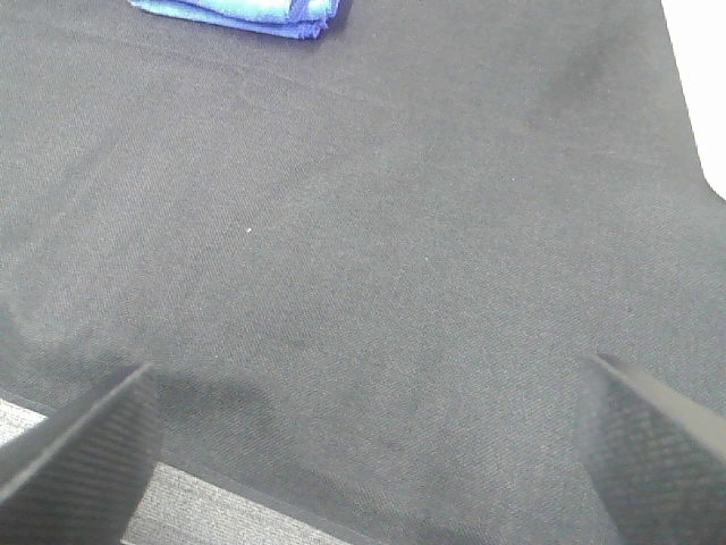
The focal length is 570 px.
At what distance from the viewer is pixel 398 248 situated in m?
0.377

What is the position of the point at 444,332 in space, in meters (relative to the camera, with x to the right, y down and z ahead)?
(0.050, 0.049, 0.351)

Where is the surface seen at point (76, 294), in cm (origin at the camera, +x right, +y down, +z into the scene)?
(-18.1, 2.6, 36.2)

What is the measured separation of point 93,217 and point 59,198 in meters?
0.030

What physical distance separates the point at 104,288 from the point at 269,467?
0.508 ft

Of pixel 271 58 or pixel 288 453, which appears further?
pixel 271 58

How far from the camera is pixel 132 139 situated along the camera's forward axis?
41.4cm

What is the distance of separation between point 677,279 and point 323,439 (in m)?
0.245

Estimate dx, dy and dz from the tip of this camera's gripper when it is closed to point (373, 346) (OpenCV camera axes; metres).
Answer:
(0.006, 0.026, 0.227)

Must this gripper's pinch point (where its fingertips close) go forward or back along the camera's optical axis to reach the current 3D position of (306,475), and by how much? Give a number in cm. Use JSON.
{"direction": "forward", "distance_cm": 19.5}

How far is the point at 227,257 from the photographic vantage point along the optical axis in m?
0.374

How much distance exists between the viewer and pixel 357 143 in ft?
1.358

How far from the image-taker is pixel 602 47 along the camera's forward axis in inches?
17.83

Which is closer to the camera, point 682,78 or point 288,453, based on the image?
point 288,453

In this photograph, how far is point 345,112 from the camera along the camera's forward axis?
0.426 m

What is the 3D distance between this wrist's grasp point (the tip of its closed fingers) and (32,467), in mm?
62

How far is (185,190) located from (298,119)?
9.8cm

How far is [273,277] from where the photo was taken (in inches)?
14.47

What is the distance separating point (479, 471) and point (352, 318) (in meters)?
0.114

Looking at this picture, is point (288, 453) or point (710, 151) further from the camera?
point (710, 151)

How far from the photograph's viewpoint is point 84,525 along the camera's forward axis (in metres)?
0.091

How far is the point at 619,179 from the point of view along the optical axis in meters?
0.399

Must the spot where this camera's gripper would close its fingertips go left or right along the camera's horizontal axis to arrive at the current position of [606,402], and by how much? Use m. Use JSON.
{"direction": "right", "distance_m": 0.046}

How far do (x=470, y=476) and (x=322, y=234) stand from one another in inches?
6.84

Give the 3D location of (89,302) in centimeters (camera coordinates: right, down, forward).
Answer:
(-17.2, 3.1, 36.0)
